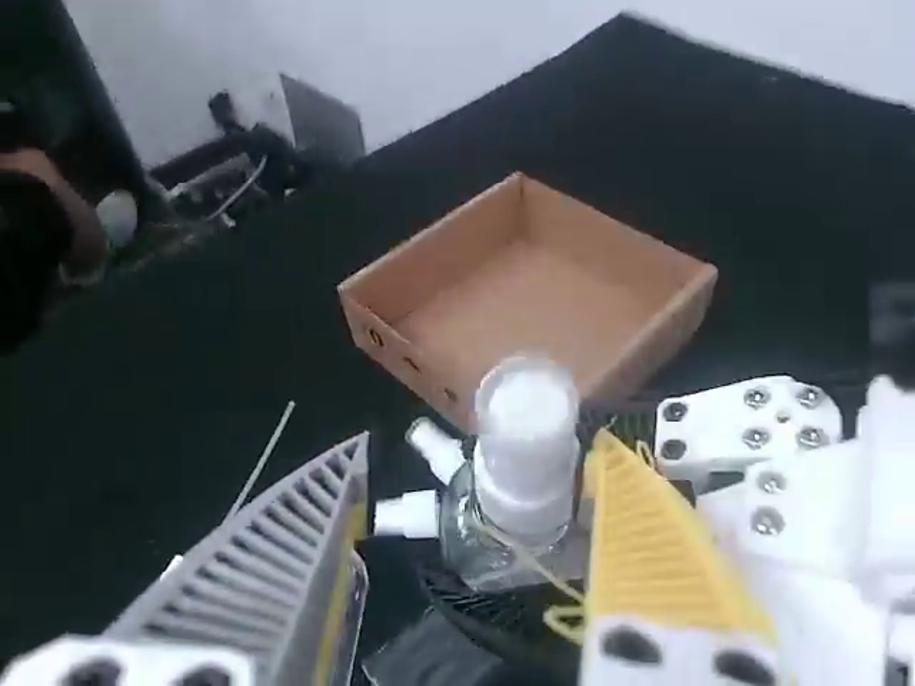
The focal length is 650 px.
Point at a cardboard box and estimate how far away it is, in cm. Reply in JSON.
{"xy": [525, 270], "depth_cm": 46.2}
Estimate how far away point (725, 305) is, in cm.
42.2
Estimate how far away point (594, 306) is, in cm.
43.7
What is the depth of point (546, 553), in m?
0.168
